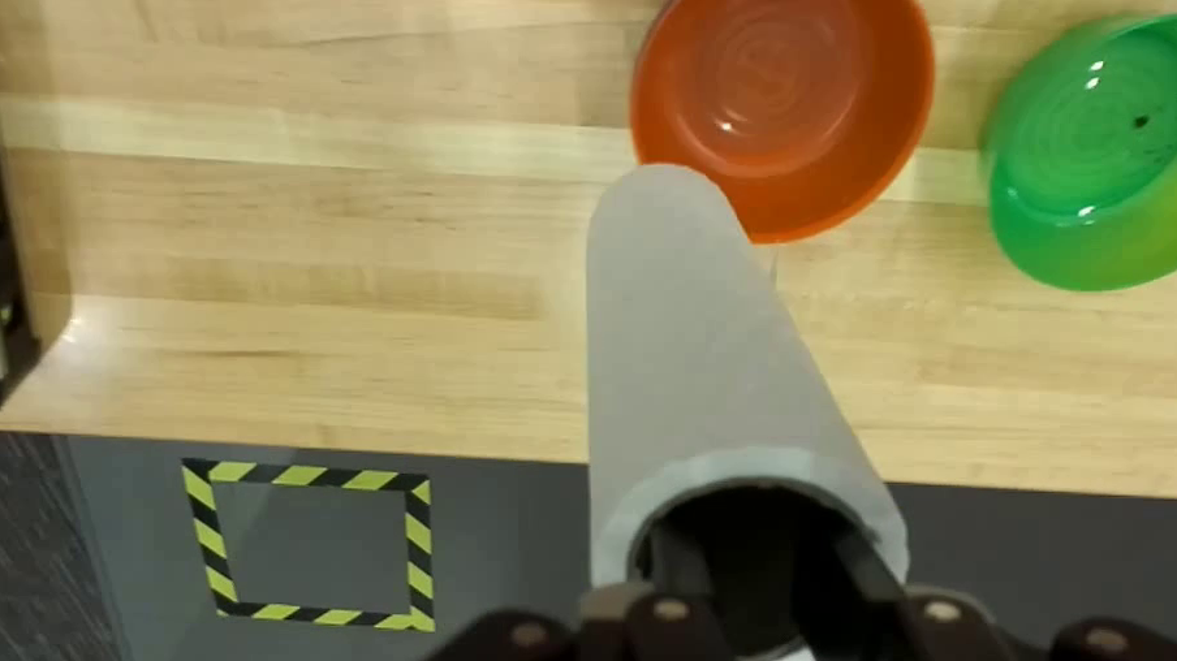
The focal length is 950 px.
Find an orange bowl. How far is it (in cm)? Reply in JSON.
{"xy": [780, 81], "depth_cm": 41.2}
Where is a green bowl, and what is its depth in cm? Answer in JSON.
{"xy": [1145, 117], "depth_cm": 42.5}
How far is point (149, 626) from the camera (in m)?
2.214
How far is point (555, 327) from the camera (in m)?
0.509
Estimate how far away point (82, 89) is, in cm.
43.6
